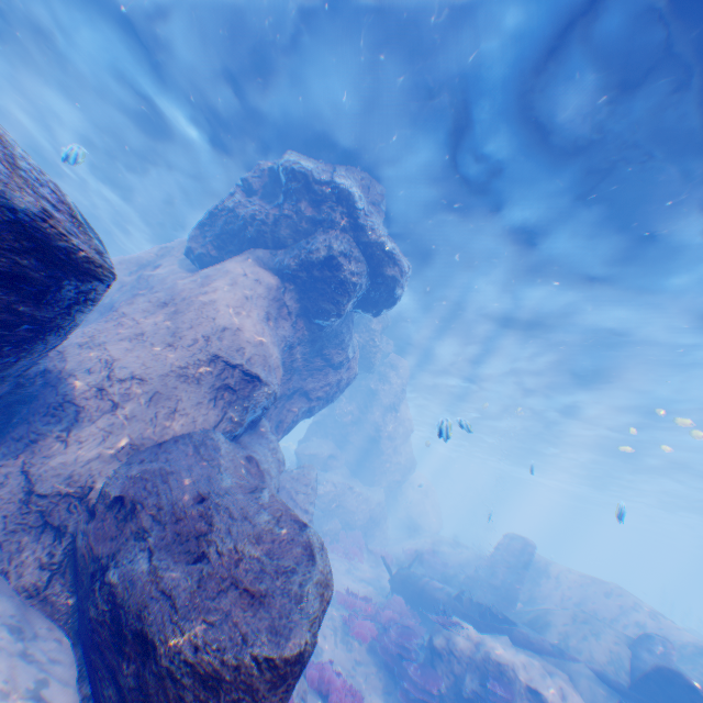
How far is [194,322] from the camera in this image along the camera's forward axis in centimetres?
781

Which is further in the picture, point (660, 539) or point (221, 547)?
point (660, 539)

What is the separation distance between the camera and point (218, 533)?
439 cm

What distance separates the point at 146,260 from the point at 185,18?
24.6ft

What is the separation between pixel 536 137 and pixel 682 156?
10.5 ft

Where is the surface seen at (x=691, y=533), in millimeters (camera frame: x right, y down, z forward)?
(48359, 25859, 50000)

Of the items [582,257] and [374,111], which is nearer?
[374,111]

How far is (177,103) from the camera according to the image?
1170 cm

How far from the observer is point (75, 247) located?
3.41 metres

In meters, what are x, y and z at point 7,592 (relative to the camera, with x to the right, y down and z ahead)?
(-4.31, 3.02, 4.40)

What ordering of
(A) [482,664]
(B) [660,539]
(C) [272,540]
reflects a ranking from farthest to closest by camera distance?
(B) [660,539], (A) [482,664], (C) [272,540]

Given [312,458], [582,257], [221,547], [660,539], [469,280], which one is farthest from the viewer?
[660,539]

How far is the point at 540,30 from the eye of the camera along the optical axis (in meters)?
6.96

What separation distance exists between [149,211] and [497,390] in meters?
24.6

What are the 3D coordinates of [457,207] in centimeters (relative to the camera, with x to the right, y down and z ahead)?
(351, -478, 1162)

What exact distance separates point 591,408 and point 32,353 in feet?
88.1

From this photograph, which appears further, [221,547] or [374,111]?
[374,111]

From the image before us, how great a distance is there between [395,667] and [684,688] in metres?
7.27

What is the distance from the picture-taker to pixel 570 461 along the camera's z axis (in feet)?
120

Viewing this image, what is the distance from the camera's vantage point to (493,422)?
33125 mm

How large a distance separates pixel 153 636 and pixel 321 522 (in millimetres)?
17921

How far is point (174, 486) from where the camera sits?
510 centimetres

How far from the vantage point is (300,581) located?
4082 millimetres
